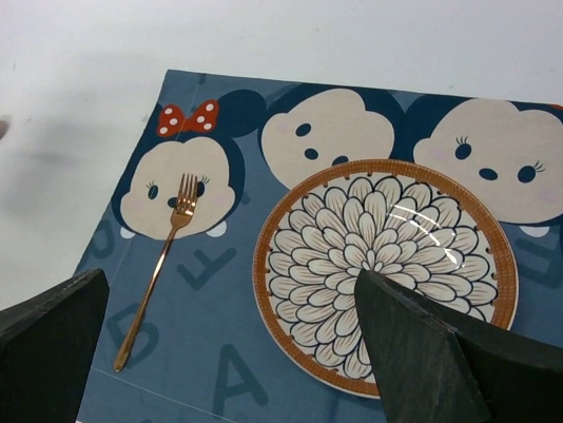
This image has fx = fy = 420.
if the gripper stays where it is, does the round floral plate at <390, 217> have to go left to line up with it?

Yes.

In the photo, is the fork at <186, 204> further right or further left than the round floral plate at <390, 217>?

Left.

